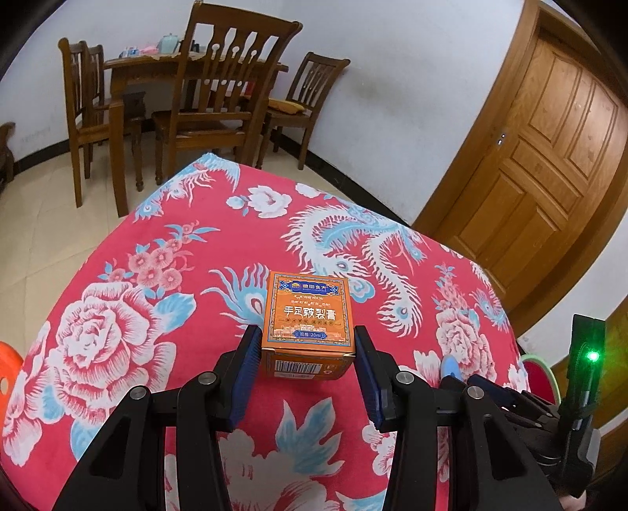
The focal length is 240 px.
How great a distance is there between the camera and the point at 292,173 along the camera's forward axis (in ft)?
5.403

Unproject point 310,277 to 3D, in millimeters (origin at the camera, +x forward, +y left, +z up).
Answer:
(133, -1, -5)

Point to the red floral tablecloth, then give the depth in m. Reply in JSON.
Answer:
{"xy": [118, 315], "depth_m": 0.140}

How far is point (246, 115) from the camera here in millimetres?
822

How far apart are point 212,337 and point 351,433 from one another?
12.1 centimetres

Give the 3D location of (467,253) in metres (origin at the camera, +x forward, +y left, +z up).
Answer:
(1.360, -1.051, 0.103)

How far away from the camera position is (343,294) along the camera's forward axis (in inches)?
5.09

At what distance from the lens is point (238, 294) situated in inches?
7.59

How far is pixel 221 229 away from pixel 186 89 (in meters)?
2.241

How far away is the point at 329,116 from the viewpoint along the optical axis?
4.926ft

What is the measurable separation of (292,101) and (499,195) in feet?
5.179

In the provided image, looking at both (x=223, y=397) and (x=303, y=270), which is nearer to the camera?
(x=223, y=397)

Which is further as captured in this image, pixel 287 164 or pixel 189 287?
pixel 287 164

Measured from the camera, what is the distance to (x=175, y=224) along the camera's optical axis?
22.0 cm

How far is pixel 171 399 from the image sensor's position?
2.64 inches

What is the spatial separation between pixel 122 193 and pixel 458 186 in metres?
1.762

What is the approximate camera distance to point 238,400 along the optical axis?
0.244ft

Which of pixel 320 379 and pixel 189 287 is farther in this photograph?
pixel 189 287
